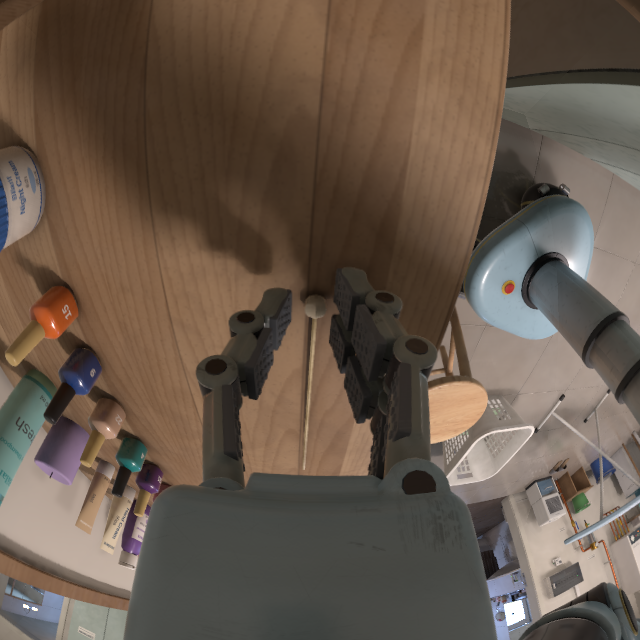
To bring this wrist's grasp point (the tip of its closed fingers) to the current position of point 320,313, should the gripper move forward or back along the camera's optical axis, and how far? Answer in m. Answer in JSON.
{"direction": "forward", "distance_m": 0.024}

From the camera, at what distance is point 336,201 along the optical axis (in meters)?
0.144

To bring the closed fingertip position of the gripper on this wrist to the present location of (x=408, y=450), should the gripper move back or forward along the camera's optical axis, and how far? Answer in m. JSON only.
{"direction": "back", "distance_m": 0.078}

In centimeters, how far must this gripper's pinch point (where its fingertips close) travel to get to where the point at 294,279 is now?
3.3

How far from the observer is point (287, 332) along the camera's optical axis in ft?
0.626

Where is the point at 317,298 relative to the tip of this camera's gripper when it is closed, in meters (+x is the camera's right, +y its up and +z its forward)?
(0.002, 0.009, 0.023)

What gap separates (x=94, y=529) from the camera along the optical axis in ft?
1.187

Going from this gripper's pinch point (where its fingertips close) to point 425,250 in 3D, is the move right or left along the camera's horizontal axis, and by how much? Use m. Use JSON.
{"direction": "right", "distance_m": 0.062}

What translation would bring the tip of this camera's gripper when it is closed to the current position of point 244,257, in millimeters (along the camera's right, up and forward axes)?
(-38, 32, 16)

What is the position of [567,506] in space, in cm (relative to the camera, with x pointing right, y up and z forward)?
(278.3, -209.7, 213.9)

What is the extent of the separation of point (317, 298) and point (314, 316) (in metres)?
0.010

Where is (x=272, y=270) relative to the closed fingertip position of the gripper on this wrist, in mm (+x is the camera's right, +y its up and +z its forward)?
(-23, 25, 20)

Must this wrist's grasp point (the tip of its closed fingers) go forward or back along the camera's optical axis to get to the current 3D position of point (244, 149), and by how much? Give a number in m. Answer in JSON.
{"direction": "back", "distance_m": 0.018}

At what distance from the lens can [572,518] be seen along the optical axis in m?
2.002

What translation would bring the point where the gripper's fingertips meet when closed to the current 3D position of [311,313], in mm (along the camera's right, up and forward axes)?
(-1, 1, 24)

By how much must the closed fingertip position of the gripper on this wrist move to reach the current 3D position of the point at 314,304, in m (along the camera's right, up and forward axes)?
(0.001, 0.006, 0.021)

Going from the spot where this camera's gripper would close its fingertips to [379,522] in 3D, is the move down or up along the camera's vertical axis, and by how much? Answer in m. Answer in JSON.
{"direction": "down", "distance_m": 0.039}

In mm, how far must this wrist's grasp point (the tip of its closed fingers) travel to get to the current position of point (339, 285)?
21
